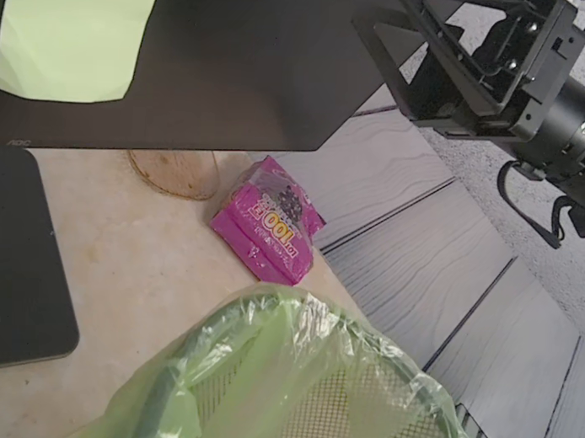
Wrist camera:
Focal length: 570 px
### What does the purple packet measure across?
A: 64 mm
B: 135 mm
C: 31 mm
B

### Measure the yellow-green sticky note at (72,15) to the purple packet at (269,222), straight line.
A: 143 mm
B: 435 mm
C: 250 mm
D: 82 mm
B

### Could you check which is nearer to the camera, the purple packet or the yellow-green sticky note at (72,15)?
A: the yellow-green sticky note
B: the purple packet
A

